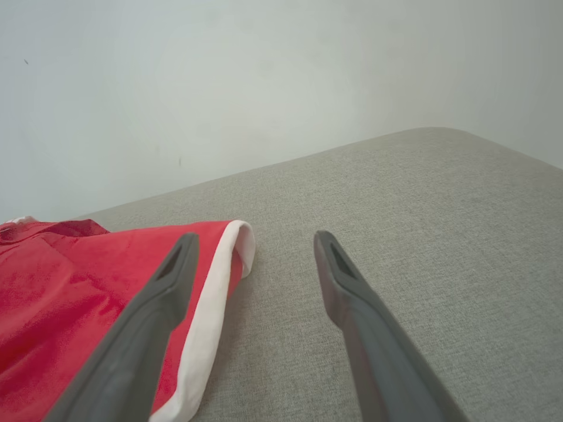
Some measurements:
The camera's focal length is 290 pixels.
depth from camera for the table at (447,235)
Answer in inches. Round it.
9
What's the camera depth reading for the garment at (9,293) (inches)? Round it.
7
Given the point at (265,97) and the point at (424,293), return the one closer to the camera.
point at (424,293)
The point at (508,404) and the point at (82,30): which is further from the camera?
point at (82,30)
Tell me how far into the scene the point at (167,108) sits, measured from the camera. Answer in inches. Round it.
22
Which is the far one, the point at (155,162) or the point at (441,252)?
point at (155,162)
